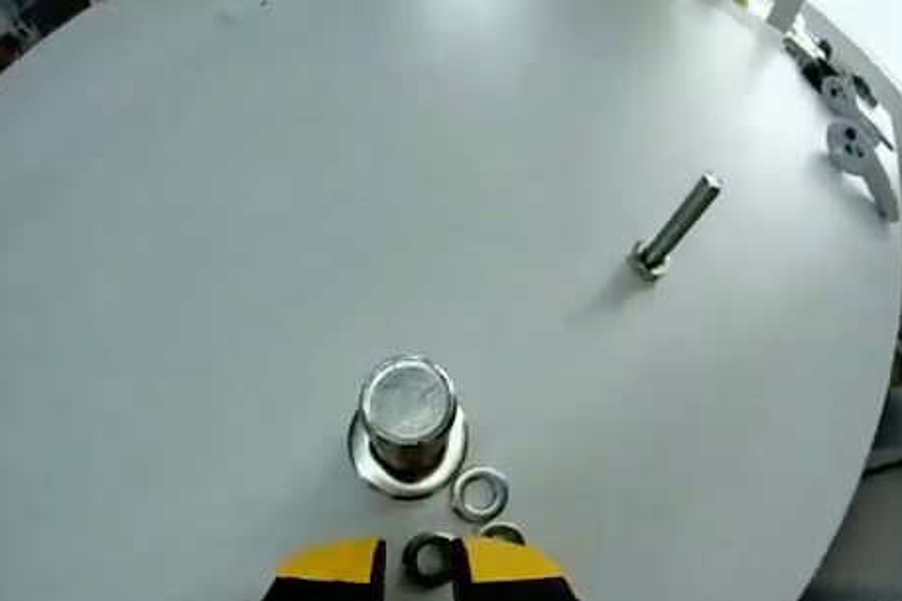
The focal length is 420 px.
the small washer at (475, 515) real width:
1.9 centimetres
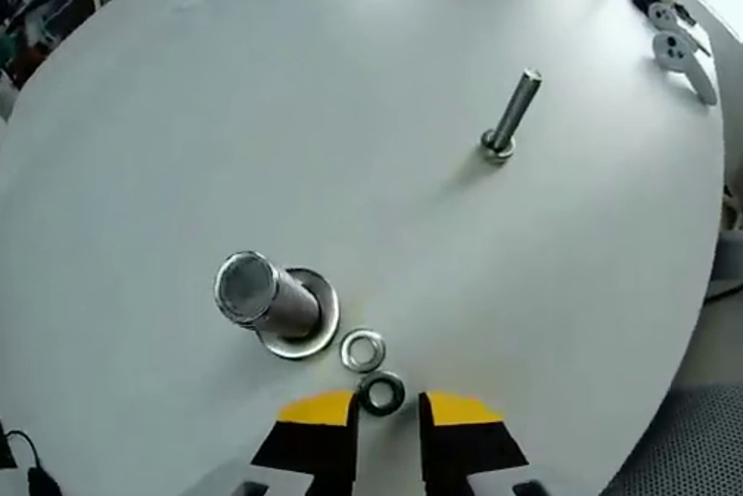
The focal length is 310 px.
the small metal washer at (361, 334) real width:
2.0 centimetres
